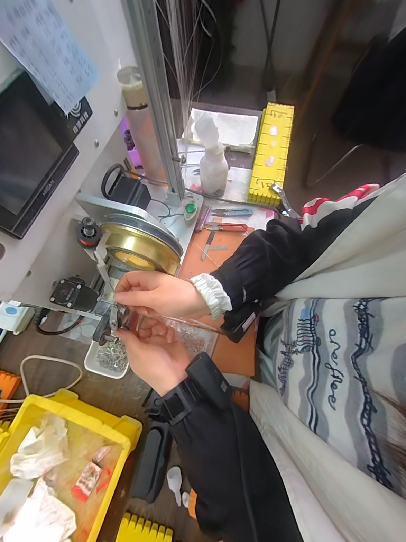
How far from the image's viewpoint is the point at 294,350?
0.249 meters

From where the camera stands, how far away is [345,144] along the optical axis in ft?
3.712

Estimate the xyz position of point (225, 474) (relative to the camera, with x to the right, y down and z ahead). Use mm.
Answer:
(26, 227, 215)

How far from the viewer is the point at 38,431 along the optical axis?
0.305 meters

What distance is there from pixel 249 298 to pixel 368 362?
15.7cm

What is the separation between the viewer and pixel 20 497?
0.296m

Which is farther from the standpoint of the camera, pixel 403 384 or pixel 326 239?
pixel 326 239

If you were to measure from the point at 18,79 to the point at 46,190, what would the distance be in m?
0.096

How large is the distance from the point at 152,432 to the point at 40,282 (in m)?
0.302

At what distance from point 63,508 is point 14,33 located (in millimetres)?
586

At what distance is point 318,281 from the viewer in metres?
0.234

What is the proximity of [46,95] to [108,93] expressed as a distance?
0.119m

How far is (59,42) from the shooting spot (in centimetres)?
19.8

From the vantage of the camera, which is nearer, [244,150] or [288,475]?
[288,475]

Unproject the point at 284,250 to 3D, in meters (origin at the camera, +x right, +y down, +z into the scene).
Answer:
(0.120, -0.031, 0.283)

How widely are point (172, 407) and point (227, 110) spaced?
30.99 inches

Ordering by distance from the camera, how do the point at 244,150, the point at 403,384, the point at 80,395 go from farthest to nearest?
1. the point at 244,150
2. the point at 80,395
3. the point at 403,384

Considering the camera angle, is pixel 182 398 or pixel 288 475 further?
pixel 182 398

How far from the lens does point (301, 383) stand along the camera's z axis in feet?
0.728

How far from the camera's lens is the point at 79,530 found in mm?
290

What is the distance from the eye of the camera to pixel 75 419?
28.5 cm

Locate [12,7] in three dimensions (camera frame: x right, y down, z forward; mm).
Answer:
(-161, -222, 163)

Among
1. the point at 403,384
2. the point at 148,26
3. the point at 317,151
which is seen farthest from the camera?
the point at 317,151
